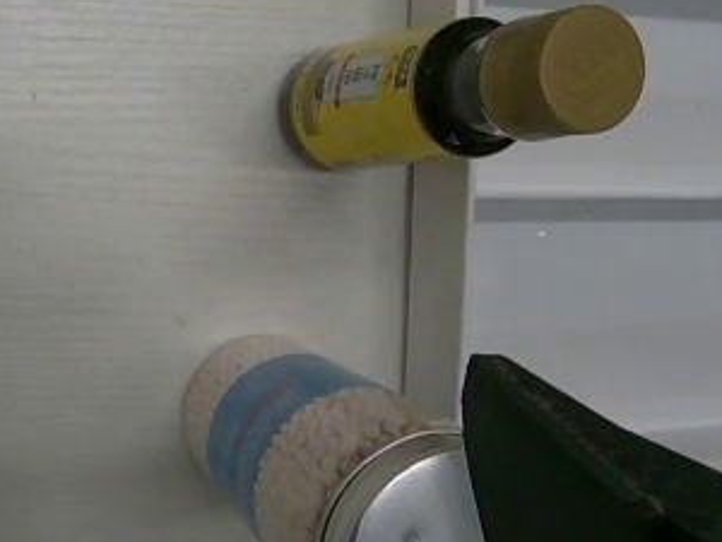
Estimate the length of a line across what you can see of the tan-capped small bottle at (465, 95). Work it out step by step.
Actual size ~ 3.5 cm
Edges: (450, 24), (478, 158)
Apparent size = sqrt((478 - 450)**2 + (158 - 24)**2) = 137 px
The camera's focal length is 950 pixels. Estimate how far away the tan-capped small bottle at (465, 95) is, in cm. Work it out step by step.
Depth = focal length * actual size / apparent size = 950 * 3.5 / 137 = 24.3 cm
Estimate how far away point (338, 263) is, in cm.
35.6
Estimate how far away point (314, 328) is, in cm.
35.6
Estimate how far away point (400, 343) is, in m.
0.366
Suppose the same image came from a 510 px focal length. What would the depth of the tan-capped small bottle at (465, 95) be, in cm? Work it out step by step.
Depth = focal length * actual size / apparent size = 510 * 3.5 / 137 = 13.0 cm
